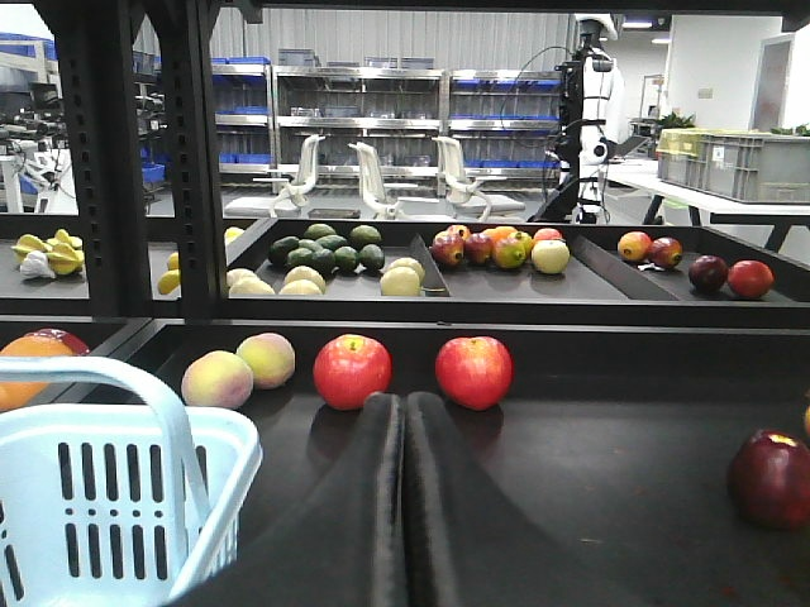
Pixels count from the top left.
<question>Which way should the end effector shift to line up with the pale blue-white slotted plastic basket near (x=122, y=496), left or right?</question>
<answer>left</answer>
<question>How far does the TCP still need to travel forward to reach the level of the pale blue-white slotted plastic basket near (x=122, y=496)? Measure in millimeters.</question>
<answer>271</answer>
